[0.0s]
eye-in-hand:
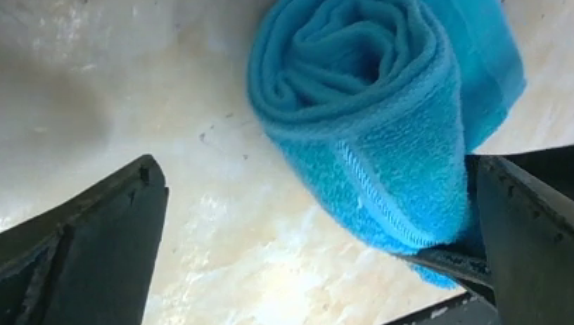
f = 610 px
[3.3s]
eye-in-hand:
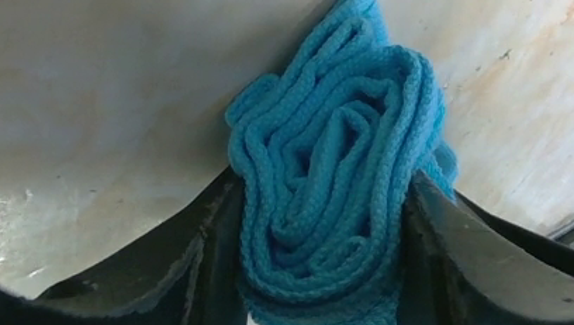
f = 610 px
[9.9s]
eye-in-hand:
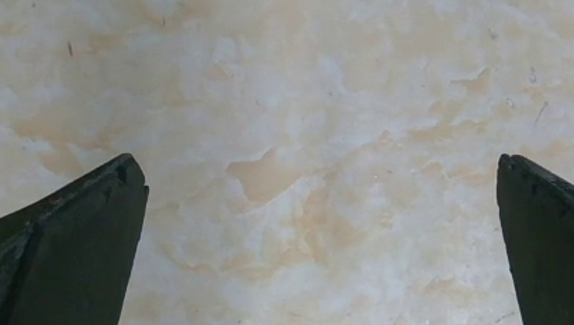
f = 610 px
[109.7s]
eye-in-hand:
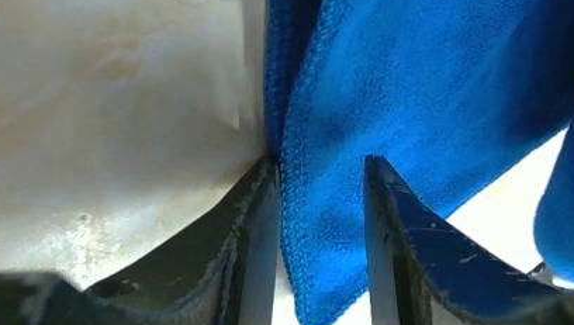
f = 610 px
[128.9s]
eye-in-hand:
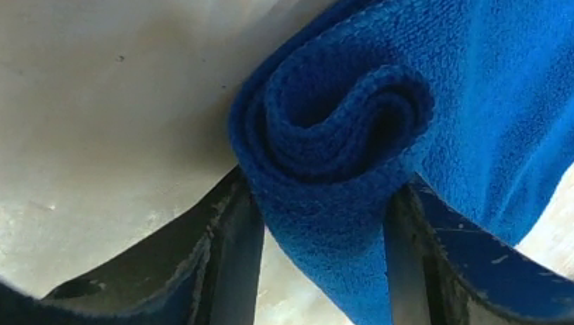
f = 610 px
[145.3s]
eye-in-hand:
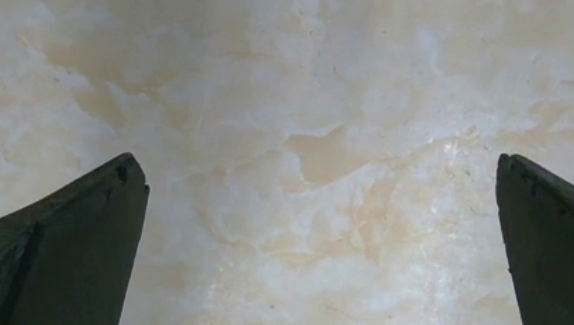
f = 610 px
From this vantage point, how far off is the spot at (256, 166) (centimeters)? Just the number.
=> 30.9
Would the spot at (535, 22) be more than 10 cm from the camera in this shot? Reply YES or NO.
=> YES.
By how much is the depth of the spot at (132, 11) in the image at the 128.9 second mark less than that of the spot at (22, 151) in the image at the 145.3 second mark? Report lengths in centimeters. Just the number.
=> 19.3
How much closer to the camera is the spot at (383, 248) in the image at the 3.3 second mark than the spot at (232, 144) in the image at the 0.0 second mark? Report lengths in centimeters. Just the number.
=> 6.9
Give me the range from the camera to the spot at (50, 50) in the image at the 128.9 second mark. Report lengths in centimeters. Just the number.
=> 9.9
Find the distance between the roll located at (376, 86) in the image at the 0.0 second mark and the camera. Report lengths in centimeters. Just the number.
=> 15.3
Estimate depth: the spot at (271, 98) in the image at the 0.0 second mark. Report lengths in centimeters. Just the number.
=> 16.6
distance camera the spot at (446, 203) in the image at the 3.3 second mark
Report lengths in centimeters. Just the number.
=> 11.1
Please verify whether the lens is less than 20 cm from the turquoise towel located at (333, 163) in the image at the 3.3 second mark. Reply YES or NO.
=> YES.
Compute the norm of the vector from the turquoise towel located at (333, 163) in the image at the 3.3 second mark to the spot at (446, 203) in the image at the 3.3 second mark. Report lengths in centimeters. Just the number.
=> 2.8
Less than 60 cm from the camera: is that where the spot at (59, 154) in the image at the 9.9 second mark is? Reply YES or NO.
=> YES.
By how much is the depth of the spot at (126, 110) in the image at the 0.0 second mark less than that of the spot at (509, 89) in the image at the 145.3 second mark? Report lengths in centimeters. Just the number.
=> 15.6
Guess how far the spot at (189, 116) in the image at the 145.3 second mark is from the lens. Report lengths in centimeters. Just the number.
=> 30.1
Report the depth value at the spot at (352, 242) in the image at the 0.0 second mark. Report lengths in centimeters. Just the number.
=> 27.3
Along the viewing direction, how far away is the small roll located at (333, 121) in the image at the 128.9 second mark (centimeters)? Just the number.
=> 12.5
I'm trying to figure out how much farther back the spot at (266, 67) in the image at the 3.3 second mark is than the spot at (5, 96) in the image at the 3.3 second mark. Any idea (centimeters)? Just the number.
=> 3.4
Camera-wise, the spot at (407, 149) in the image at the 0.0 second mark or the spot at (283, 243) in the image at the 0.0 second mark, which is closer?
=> spot at (407, 149) in the image at the 0.0 second mark
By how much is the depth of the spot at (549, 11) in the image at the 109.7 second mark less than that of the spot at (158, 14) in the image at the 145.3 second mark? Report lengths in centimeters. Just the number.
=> 11.0
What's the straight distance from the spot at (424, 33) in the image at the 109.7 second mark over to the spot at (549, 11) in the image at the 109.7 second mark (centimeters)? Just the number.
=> 6.0
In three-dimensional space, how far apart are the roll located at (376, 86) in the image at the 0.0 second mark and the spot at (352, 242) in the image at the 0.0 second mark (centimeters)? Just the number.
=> 13.1
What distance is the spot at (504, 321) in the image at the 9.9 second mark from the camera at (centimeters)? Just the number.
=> 37.2
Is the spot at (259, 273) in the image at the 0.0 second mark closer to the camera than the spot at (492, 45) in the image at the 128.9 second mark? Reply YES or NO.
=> NO.
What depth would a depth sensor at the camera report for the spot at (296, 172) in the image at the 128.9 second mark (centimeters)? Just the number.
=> 13.0
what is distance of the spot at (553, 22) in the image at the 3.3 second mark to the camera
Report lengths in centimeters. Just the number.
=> 21.5
